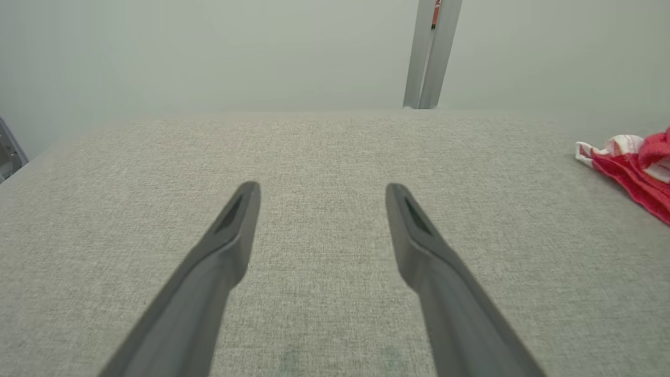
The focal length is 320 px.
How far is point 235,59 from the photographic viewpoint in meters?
0.617

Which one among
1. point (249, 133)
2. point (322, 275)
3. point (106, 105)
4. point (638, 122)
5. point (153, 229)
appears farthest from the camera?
point (106, 105)

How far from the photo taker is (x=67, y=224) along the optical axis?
0.718ft

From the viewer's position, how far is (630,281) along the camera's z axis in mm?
191

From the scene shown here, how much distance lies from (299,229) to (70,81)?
741 millimetres

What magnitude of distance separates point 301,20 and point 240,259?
601 mm

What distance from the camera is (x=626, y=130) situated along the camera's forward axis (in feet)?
1.159

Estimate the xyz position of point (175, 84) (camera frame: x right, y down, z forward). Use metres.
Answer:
(-0.346, -0.225, 0.643)

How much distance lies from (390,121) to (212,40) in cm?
44.1

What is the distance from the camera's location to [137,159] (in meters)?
0.286

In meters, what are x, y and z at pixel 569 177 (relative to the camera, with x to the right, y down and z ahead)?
(0.192, -0.009, 0.269)

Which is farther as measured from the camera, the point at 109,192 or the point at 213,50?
the point at 213,50

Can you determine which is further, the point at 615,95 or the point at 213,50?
the point at 615,95

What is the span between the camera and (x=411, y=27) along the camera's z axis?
0.595 m

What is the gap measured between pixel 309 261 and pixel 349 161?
0.371ft

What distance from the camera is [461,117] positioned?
37.1 cm

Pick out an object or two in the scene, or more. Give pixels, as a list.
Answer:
- garment (669,174)

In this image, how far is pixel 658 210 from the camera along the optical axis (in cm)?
23.4
